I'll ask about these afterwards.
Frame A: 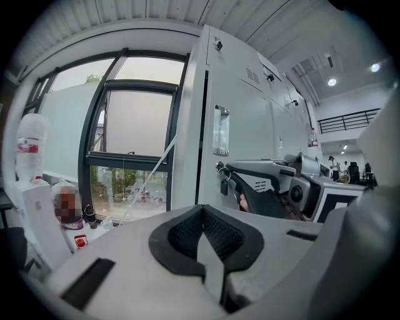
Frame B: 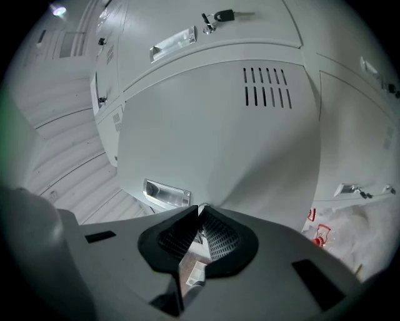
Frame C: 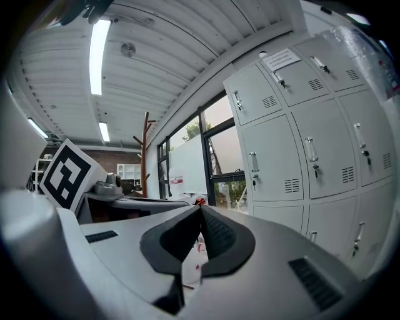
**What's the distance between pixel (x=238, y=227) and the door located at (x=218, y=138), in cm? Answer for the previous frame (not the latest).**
9.9 cm

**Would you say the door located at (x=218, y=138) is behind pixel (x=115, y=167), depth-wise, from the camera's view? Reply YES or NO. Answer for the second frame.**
NO

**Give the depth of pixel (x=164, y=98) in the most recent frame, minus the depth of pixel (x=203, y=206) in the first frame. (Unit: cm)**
174.6 cm

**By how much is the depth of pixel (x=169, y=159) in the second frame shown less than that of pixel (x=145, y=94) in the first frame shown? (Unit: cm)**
69.6 cm

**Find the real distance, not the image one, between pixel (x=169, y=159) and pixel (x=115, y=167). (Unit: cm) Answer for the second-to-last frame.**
183.7 cm

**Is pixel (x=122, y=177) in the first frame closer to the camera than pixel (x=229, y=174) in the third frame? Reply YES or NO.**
YES

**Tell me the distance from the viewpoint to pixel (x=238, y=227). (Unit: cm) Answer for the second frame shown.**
5.8 cm

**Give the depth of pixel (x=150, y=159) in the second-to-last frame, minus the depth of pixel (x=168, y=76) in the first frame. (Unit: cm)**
-70.8 cm

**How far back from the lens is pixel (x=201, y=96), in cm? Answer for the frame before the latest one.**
12.5 cm

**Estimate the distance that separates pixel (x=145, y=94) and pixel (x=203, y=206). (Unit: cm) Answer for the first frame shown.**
124.7 cm

